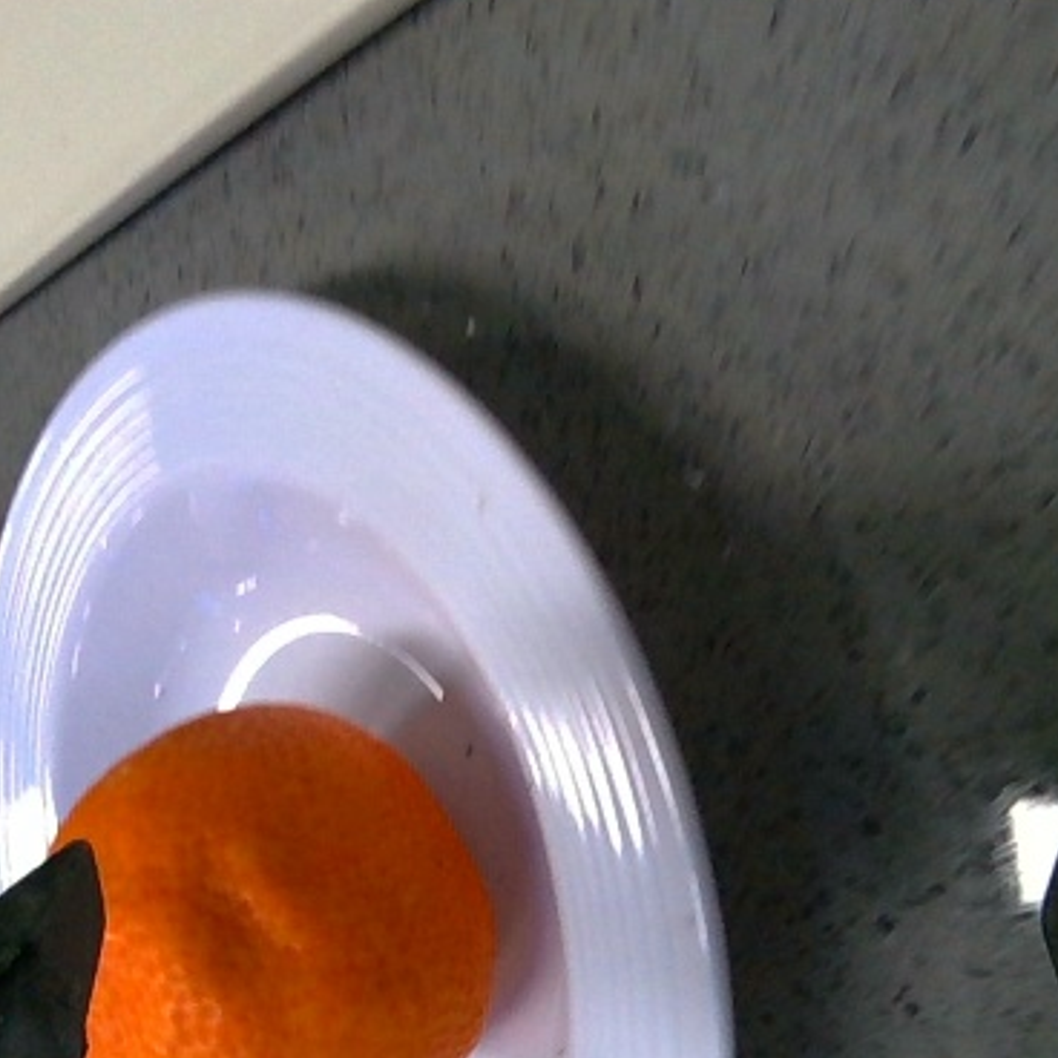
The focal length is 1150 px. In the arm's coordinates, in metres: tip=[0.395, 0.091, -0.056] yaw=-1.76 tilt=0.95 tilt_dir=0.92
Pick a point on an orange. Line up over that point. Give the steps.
Orange: pixel (297, 938)
Where the gripper would land: (959, 744)
Error right in the picture: about -0.066 m
Error up in the picture: about -0.035 m
Picture right, in the arm's axes = (cos(yaw), sin(yaw)) = (cos(-1.76), sin(-1.76)) = (-0.188, -0.982)
Picture up, in the arm's axes = (-sin(yaw), cos(yaw)) = (0.982, -0.188)
Move = error right * picture right + error up * picture up = -0.066 * (-0.188, -0.982) + (-0.035) * (0.982, -0.188) = (-0.022, 0.071) m
New position = tip + move = (0.395, 0.091) + (-0.022, 0.071) = (0.373, 0.162) m
Length of the move = sqrt((-0.022)^2 + 0.071^2) = 0.074 m
Lined up before moving (within 0.02 m)? 0.074 >= 0.02, so no
